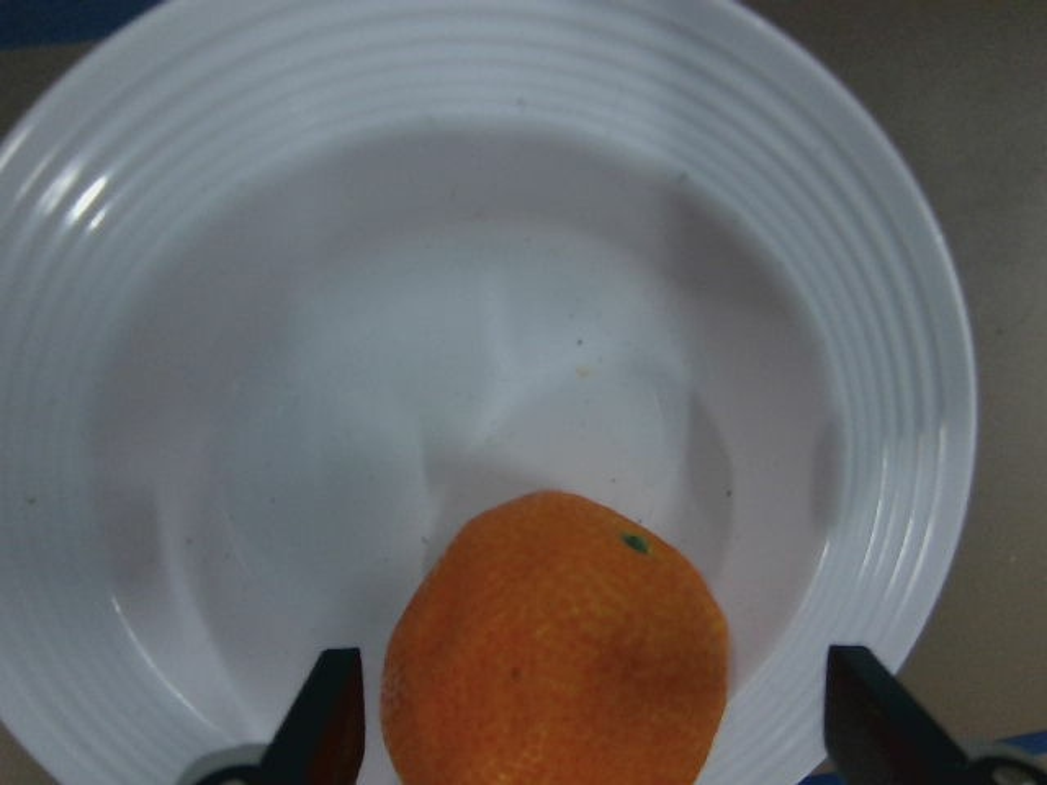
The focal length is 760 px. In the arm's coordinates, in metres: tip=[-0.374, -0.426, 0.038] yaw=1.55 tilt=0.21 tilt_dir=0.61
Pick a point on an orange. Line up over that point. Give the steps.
Orange: pixel (558, 653)
Spot straight below the gripper: (586, 667)
Error right in the picture ≈ -0.009 m
Error up in the picture ≈ 0.016 m
Picture right, in the arm's axes = (cos(yaw), sin(yaw)) = (cos(1.55), sin(1.55)) = (0.021, 1.000)
Picture up, in the arm's axes = (-sin(yaw), cos(yaw)) = (-1.000, 0.021)
Move = error right · picture right + error up · picture up = -0.009 · (0.021, 1.000) + 0.016 · (-1.000, 0.021) = (-0.016, -0.009) m
Goal = tip + move = (-0.374, -0.426) + (-0.016, -0.009) = (-0.390, -0.435) m
Distance to move = √((-0.016)² + (-0.009)²) = 0.018 m
Lined up to begin with (within 0.02 m)? 0.018 < 0.02, so yes
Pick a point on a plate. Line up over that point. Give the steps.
Plate: pixel (362, 270)
Spot straight below the gripper: (586, 667)
Error right in the picture ≈ -0.044 m
Error up in the picture ≈ 0.081 m
Picture right, in the arm's axes = (cos(yaw), sin(yaw)) = (cos(1.55), sin(1.55)) = (0.021, 1.000)
Picture up, in the arm's axes = (-sin(yaw), cos(yaw)) = (-1.000, 0.021)
Move = error right · picture right + error up · picture up = -0.044 · (0.021, 1.000) + 0.081 · (-1.000, 0.021) = (-0.082, -0.042) m
Goal = tip + move = (-0.374, -0.426) + (-0.082, -0.042) = (-0.456, -0.468) m
Distance to move = √((-0.082)² + (-0.042)²) = 0.092 m
Lined up to begin with (within 0.02 m)? 0.092 ≥ 0.02, so no
